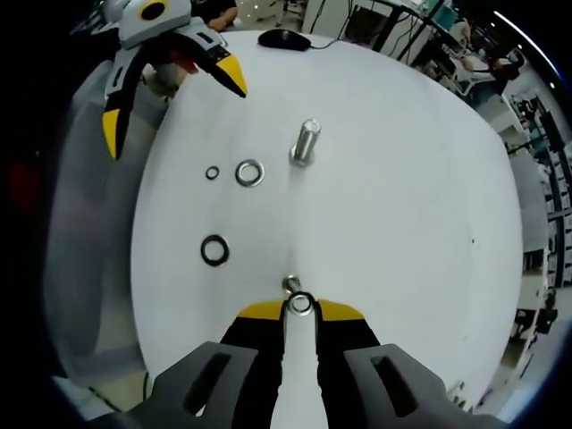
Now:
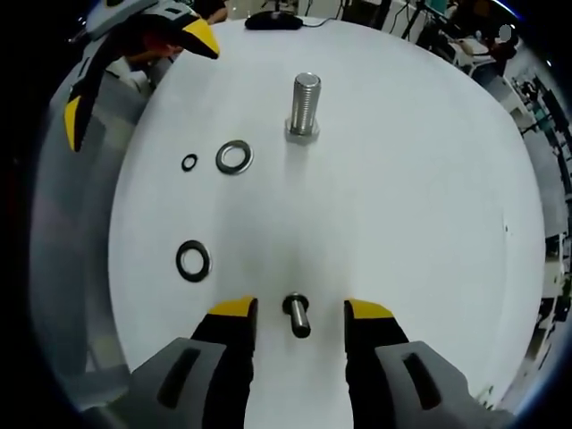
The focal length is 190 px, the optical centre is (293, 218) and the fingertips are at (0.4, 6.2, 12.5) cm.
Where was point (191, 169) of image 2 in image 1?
[214, 179]
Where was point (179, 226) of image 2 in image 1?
[203, 223]
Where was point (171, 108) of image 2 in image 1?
[193, 121]
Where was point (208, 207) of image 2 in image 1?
[228, 210]
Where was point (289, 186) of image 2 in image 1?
[291, 200]
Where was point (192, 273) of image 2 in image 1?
[214, 260]
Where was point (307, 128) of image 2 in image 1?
[306, 157]
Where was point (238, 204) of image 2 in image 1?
[251, 211]
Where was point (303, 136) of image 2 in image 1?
[303, 162]
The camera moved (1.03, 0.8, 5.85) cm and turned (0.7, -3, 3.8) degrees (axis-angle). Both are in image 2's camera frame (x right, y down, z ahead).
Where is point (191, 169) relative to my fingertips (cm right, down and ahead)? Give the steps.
Same point in image 1: (214, 179)
Lens distortion: too large to triangulate
Depth by eye ≈ 15.7 cm
Right of the camera ≈ -9.6 cm
Down from the camera ≈ -4.6 cm
From the fingertips = (right, down, depth) - fingertips = (-9.6, -4.6, 15.7) - (0.4, 6.2, 12.5) = (-10.0, -10.8, 3.2) cm
Between the fingers? no
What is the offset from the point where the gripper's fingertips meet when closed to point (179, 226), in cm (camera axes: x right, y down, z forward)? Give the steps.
Same point in image 1: (203, 223)
Lens distortion: too large to triangulate
Depth by eye ≈ 14.7 cm
Right of the camera ≈ -10.1 cm
Down from the camera ≈ 0.7 cm
From the fingertips = (right, down, depth) - fingertips = (-10.1, 0.7, 14.7) - (0.4, 6.2, 12.5) = (-10.5, -5.5, 2.2) cm
Between the fingers? no
